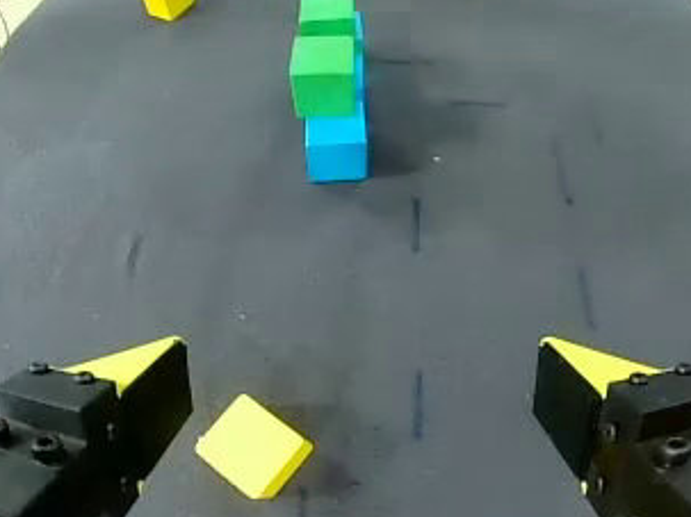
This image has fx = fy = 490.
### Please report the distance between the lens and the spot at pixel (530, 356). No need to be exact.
The estimated depth of the spot at pixel (530, 356) from the camera is 0.20m.

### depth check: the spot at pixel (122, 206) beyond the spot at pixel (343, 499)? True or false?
True.

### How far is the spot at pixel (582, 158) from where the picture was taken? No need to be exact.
The estimated depth of the spot at pixel (582, 158) from the camera is 0.25m.

